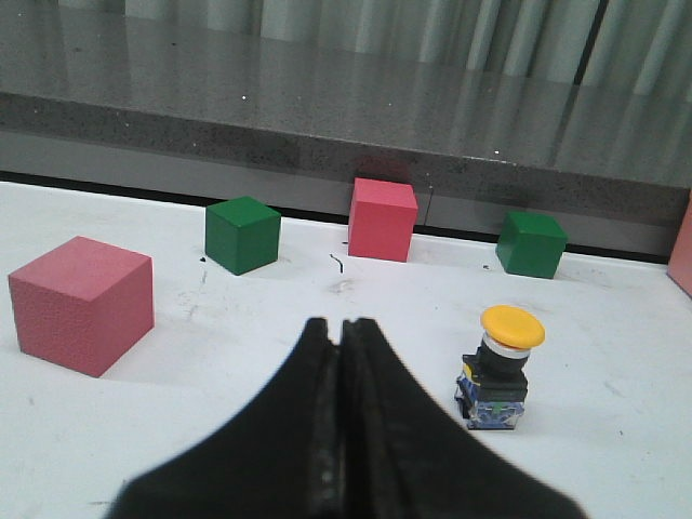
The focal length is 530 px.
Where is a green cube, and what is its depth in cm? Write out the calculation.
Position in the image: (241, 235)
Endpoints: (243, 197), (243, 273)
Span in pixels = 273 - 197 = 76 px
True span ≈ 7.0 cm
Depth = focal length · true span / span in pixels = 530 · 7.0 / 76 = 48.8 cm
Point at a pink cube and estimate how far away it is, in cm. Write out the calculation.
Position in the image: (82, 297)
Endpoints: (9, 282), (153, 326)
Span in pixels = √((153 - 9)² + (326 - 282)²) = 151 px
True span ≈ 9.4 cm
Depth = focal length · true span / span in pixels = 530 · 9.4 / 151 = 33.0 cm
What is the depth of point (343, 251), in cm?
53.2
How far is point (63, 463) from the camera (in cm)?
27.9
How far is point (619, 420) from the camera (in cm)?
36.9
